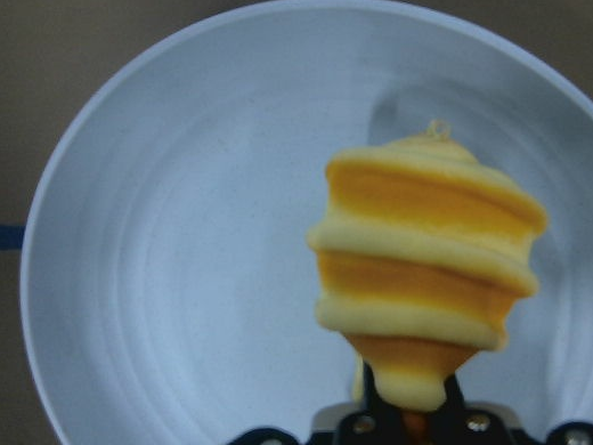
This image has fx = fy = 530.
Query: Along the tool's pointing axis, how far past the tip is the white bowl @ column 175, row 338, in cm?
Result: approximately 3.3 centimetres
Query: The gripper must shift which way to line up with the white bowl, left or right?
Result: left
